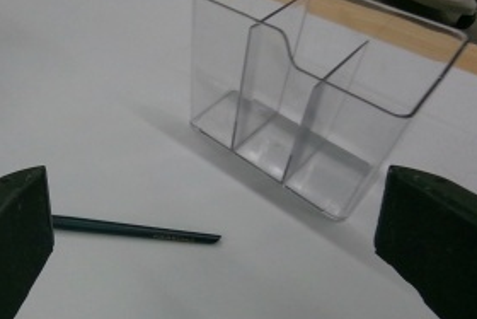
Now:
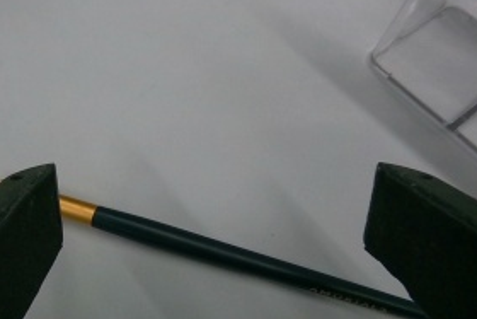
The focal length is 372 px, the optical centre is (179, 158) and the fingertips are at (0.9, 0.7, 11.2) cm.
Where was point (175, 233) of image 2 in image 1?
[93, 222]
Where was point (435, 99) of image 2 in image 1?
[223, 138]
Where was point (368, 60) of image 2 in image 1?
[189, 123]
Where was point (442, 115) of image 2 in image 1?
[226, 145]
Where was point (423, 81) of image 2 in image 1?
[217, 129]
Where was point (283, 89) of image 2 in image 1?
[142, 144]
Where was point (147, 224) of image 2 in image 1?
[79, 220]
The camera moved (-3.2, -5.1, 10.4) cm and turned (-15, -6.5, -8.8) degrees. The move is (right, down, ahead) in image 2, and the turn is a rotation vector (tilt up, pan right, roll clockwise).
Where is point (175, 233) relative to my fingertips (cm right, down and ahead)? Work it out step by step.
Same point in image 1: (93, 222)
Lens distortion: small
With the camera's turn undone = (93, 222) rotated by (15, 6.5, 8.8) degrees = (136, 114)
Shift in y = 114 − 233 = -119 px
Pixels from centre = 114 − 158 = -44 px
Depth = (focal length × move down − pixels from centre × move ahead) ÷ shift = (372 × (-5.1) − (-44) × 10.4) ÷ (-119) = (-1897.2 − (-457.6)) ÷ (-119) = -1439.6 ÷ (-119) = 12.1 cm
Right of the camera = (x − centre x) × depth ÷ focal length = (175 − 179) × 12.1 ÷ 372 = -0.1 cm
Down from the camera = (y − centre y) × depth ÷ focal length = (233 − 158) × 12.1 ÷ 372 = 2.4 cm
From the fingertips = (right, down, depth) − fingertips = (-0.1, 2.4, 12.1) − (0.9, 0.7, 11.2) = (-1.0, 1.7, 0.9) cm
Between the fingers? no
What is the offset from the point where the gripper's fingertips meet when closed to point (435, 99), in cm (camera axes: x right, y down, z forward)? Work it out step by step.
Same point in image 1: (223, 138)
Lens distortion: small
With the camera's turn undone = (223, 138) rotated by (15, 6.5, 8.8) degrees = (280, 46)
Shift in x = 280 − 435 = -155 px
Pixels from centre = 280 − 179 = 101 px
Depth = (focal length × move right − pixels from centre × move ahead) ÷ shift = (372 × (-3.2) − 101 × 10.4) ÷ (-155) = (-1190.4 − 1050.4) ÷ (-155) = -2240.8 ÷ (-155) = 14.5 cm
Right of the camera = (x − centre x) × depth ÷ focal length = (435 − 179) × 14.5 ÷ 372 = 10.0 cm
Down from the camera = (y − centre y) × depth ÷ focal length = (99 − 158) × 14.5 ÷ 372 = -2.3 cm
From the fingertips = (right, down, depth) − fingertips = (10.0, -2.3, 14.5) − (0.9, 0.7, 11.2) = (9.1, -3.0, 3.3) cm
Between the fingers? no
